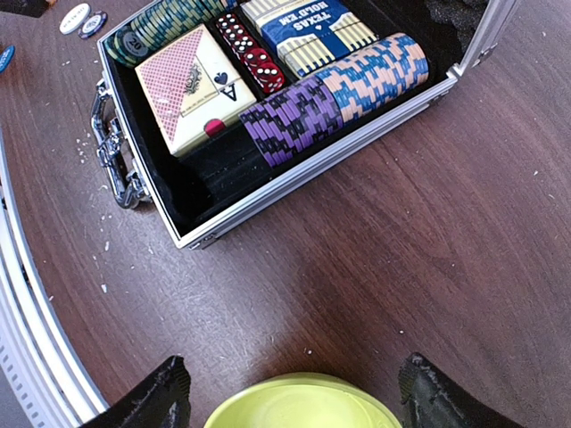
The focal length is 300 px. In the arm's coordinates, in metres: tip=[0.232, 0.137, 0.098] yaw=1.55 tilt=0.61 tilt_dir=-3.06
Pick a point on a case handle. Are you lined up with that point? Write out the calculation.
Case handle: at (111, 160)
Going straight down, the gripper lands at: (304, 326)
Offset right in the image: about -0.142 m
Offset up in the image: about 0.115 m
Image right, in the arm's axes = (cos(yaw), sin(yaw)) = (cos(1.55), sin(1.55)) = (0.021, 1.000)
Image up, in the arm's axes = (-sin(yaw), cos(yaw)) = (-1.000, 0.021)
Move = offset right * image right + offset up * image up = -0.142 * (0.021, 1.000) + 0.115 * (-1.000, 0.021) = (-0.118, -0.140) m
New position = tip + move = (0.232, 0.137) + (-0.118, -0.140) = (0.114, -0.003) m
Distance to move = sqrt((-0.118)^2 + (-0.140)^2) = 0.183 m
Lined up (within 0.02 m)? 0.183 >= 0.02, so no
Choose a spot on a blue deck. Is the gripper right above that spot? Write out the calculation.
Blue deck: at (308, 31)
Going straight down, the gripper lands at: (304, 326)
Offset right in the image: about 0.009 m
Offset up in the image: about 0.194 m
Image right, in the arm's axes = (cos(yaw), sin(yaw)) = (cos(1.55), sin(1.55)) = (0.021, 1.000)
Image up, in the arm's axes = (-sin(yaw), cos(yaw)) = (-1.000, 0.021)
Move = offset right * image right + offset up * image up = 0.009 * (0.021, 1.000) + 0.194 * (-1.000, 0.021) = (-0.194, 0.013) m
New position = tip + move = (0.232, 0.137) + (-0.194, 0.013) = (0.038, 0.150) m
Distance to move = sqrt((-0.194)^2 + 0.013^2) = 0.194 m
Lined up (within 0.02 m)? 0.194 >= 0.02, so no
